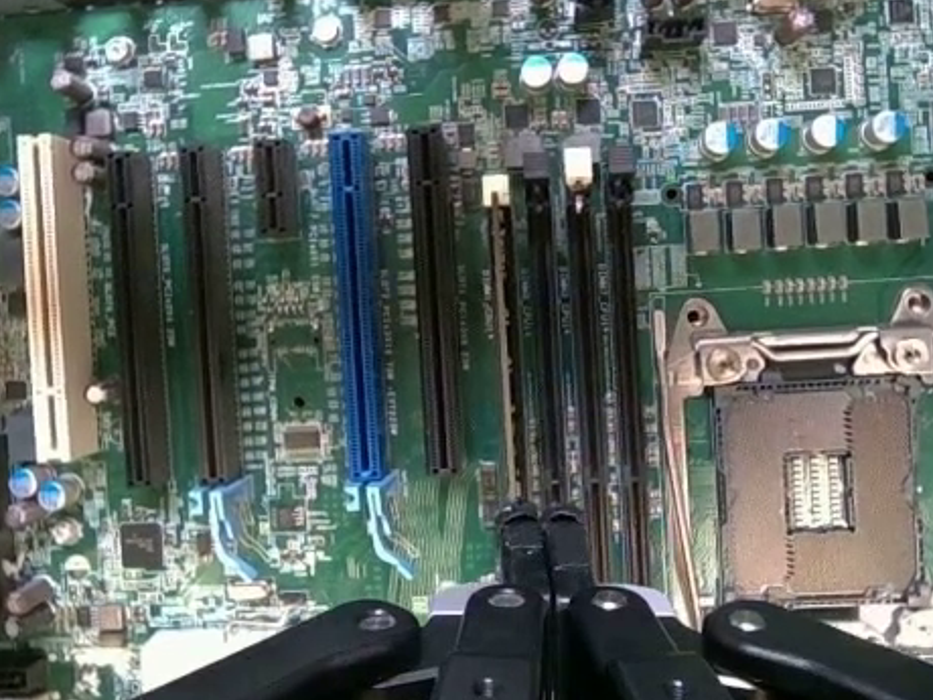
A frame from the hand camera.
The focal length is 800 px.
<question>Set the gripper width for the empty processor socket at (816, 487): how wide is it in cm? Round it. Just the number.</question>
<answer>5</answer>
